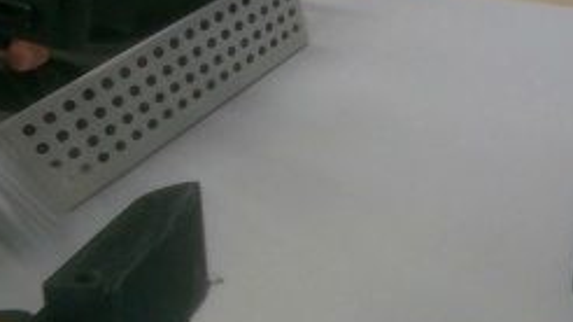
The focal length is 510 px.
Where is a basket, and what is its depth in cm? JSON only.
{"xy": [89, 131], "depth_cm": 36.0}
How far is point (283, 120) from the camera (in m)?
0.404
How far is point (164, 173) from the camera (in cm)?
38.2
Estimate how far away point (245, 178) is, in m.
0.358
